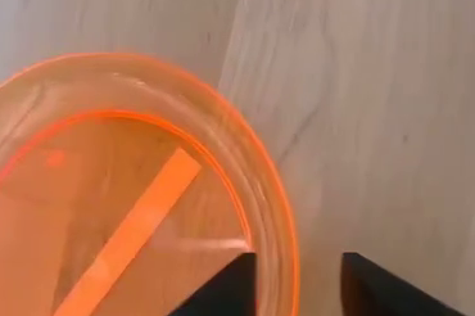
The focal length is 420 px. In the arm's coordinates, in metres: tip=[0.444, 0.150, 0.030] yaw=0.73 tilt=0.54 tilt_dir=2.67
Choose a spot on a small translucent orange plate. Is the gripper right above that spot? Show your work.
Small translucent orange plate: pixel (93, 239)
Where the gripper would land: (313, 276)
Gap right in the image ≈ -0.086 m
Gap up in the image ≈ 0.014 m
Image right, in the arm's axes = (cos(yaw), sin(yaw)) = (cos(0.73), sin(0.73)) = (0.745, 0.667)
Image up, in the arm's axes = (-sin(yaw), cos(yaw)) = (-0.667, 0.745)
Move = gap right · image right + gap up · image up = -0.086 · (0.745, 0.667) + 0.014 · (-0.667, 0.745) = (-0.073, -0.047) m
Goal = tip + move = (0.444, 0.150) + (-0.073, -0.047) = (0.371, 0.103) m
Distance to move = √((-0.073)² + (-0.047)²) = 0.087 m
Lined up (within 0.02 m)? 0.087 ≥ 0.02, so no
